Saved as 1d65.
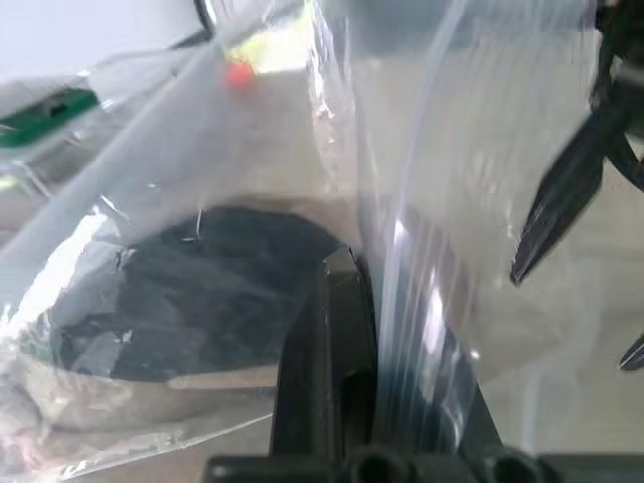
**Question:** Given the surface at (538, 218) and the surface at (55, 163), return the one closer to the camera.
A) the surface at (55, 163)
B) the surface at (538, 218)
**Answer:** B) the surface at (538, 218)

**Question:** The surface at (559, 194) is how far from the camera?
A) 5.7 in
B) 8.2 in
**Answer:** A) 5.7 in

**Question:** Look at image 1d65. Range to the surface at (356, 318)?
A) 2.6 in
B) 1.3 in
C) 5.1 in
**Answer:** A) 2.6 in

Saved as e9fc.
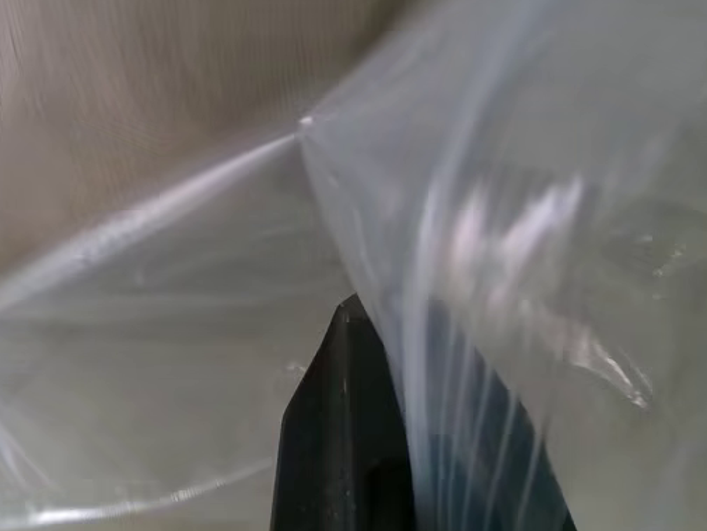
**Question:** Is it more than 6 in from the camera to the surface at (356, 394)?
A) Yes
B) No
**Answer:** B) No

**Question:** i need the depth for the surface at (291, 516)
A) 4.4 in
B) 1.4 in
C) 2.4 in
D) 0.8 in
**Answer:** C) 2.4 in

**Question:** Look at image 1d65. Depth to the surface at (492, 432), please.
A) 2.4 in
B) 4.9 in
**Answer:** A) 2.4 in

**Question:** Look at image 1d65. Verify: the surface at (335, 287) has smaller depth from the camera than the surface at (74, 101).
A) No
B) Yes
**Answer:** B) Yes

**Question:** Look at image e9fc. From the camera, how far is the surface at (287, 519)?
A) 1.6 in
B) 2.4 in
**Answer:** B) 2.4 in

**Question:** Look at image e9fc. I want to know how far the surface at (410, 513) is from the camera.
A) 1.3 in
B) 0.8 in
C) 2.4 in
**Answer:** C) 2.4 in

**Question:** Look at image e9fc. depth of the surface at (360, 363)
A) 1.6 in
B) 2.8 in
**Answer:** B) 2.8 in

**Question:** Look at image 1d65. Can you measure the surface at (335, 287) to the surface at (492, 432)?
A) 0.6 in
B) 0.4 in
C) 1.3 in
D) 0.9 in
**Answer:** C) 1.3 in

